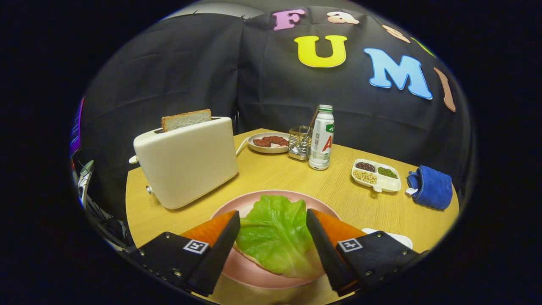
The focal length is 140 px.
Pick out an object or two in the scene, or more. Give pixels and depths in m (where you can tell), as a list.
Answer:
- green lettuce leaf (275,235): 0.143 m
- pink plate (237,204): 0.227 m
- milk bottle (321,137): 0.337 m
- blue cloth (431,187)
- cream toaster (186,159): 0.214 m
- wire holder (300,143)

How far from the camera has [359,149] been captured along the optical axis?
22.28 inches

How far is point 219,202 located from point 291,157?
10.95 inches

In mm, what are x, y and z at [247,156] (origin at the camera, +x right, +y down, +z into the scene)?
(-95, -8, 469)

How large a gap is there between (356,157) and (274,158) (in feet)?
0.989

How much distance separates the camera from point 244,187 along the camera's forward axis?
30.7 cm

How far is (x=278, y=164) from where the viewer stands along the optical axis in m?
0.412

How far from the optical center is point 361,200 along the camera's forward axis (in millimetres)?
248

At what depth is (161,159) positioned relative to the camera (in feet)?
0.562

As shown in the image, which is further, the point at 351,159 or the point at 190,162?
the point at 351,159

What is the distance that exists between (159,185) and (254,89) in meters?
0.821

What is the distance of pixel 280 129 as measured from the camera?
779mm

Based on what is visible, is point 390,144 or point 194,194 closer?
point 194,194

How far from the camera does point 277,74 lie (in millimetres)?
655

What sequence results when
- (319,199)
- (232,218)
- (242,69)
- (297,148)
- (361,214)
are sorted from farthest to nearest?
(242,69) → (297,148) → (319,199) → (361,214) → (232,218)

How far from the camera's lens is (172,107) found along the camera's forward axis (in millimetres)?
561

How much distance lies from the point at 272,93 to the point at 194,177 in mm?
691

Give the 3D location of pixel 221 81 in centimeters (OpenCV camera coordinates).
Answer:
(-34.8, -57.6, 72.3)
